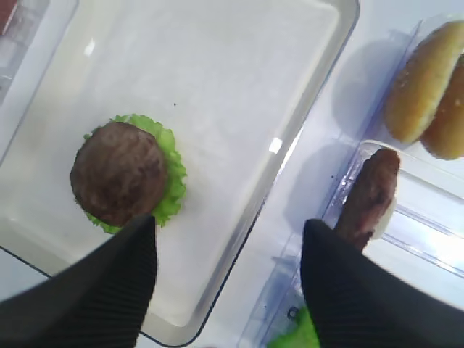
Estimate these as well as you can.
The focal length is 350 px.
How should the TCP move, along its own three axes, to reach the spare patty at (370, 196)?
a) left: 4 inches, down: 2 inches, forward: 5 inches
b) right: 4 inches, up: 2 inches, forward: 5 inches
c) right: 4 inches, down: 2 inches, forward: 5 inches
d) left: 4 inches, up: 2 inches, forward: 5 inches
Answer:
c
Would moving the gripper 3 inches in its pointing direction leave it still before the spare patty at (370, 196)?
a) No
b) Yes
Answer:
b
